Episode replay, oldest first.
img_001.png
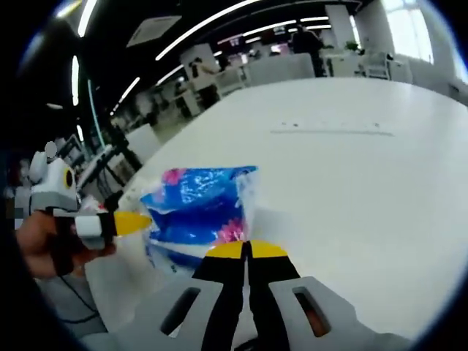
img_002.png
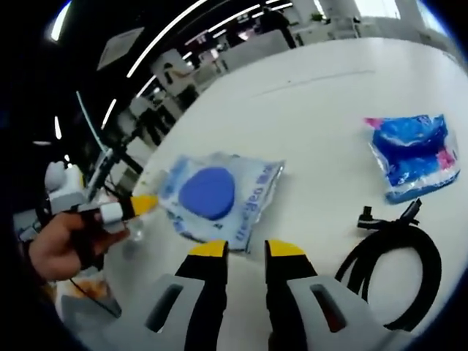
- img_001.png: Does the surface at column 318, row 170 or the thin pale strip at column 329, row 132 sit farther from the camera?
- The thin pale strip at column 329, row 132
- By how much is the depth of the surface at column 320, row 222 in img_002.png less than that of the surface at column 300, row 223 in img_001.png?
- 5 centimeters
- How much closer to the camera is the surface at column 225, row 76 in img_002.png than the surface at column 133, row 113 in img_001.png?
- 287 centimeters
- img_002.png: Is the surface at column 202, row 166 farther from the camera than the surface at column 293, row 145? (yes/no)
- Yes
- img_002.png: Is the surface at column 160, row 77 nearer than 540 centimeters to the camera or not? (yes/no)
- Yes
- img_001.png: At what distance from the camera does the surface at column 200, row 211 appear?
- Roughly 14 centimeters
